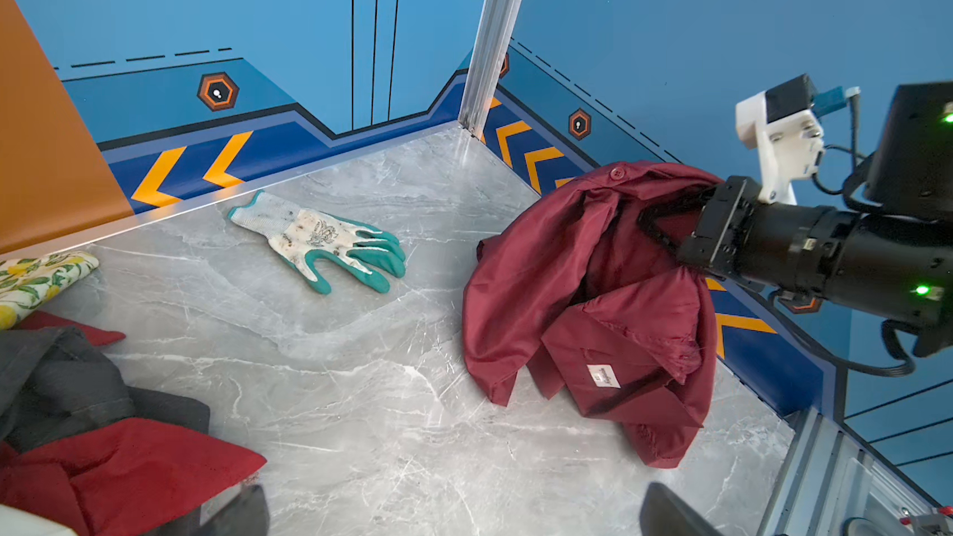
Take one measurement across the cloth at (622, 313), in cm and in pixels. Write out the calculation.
True size ≈ 24.0 cm
Edge pixels: (463, 310), (714, 316)
Size in pixels = √((714 − 463)² + (316 − 310)²) = 251 px
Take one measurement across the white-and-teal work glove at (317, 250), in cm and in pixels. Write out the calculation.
True size ≈ 21.7 cm
Edge pixels: (235, 224), (401, 277)
Size in pixels = √((401 − 235)² + (277 − 224)²) = 174 px
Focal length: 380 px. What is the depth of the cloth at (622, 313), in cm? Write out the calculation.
Depth = focal length × true size ÷ size in pixels = 380 × 24.0 ÷ 251 = 36.3 cm
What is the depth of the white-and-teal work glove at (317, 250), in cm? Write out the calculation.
Depth = focal length × true size ÷ size in pixels = 380 × 21.7 ÷ 174 = 47.4 cm
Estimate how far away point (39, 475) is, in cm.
27.9
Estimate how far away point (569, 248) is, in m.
0.372
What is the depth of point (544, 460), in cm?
41.1
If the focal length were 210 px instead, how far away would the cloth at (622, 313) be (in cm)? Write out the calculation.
Depth = focal length × true size ÷ size in pixels = 210 × 24.0 ÷ 251 = 20.1 cm
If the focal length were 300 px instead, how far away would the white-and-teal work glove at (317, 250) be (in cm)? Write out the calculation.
Depth = focal length × true size ÷ size in pixels = 300 × 21.7 ÷ 174 = 37.4 cm
